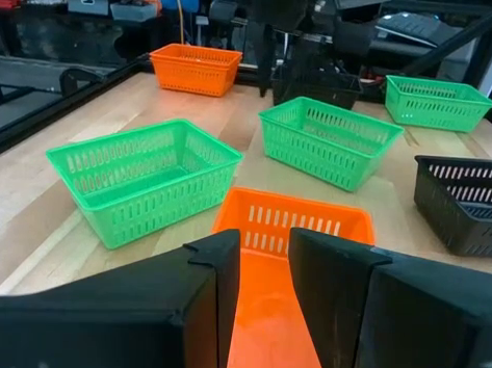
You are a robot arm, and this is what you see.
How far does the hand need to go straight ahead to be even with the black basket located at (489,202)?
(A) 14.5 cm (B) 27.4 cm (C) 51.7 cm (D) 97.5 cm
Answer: (B)
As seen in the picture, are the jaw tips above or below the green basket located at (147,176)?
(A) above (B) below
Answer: (B)
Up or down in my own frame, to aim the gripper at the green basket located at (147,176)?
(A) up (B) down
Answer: (B)
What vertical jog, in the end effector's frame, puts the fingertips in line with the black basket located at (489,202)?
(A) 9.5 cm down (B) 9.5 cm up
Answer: (A)
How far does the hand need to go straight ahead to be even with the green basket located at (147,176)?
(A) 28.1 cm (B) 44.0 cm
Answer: (A)
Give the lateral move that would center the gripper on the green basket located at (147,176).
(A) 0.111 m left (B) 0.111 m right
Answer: (A)
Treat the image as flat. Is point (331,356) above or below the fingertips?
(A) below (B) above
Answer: (A)
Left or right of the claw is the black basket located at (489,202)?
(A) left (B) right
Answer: (B)
